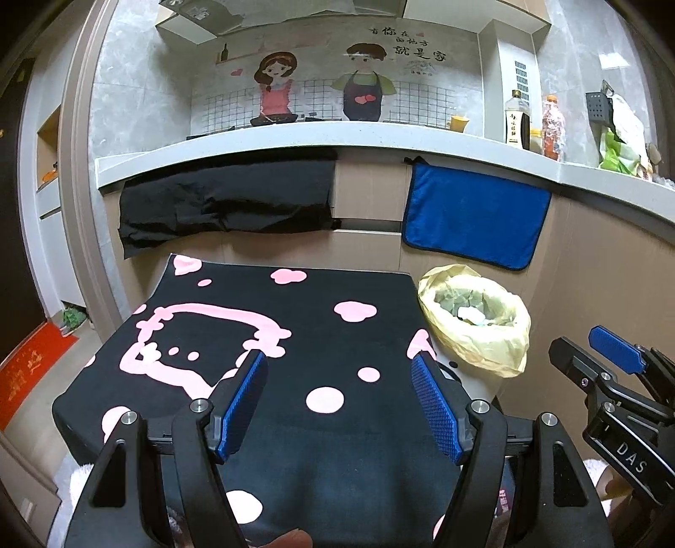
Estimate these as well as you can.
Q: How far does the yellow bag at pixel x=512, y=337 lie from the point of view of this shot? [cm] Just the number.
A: 35.9
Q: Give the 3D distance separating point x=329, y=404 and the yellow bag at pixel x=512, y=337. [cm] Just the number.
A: 31.5
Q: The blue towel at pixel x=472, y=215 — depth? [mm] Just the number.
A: 509
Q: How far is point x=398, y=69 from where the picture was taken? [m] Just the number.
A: 0.788
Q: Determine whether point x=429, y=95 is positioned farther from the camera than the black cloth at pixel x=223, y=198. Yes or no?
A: yes
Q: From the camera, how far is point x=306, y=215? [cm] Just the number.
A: 52.1
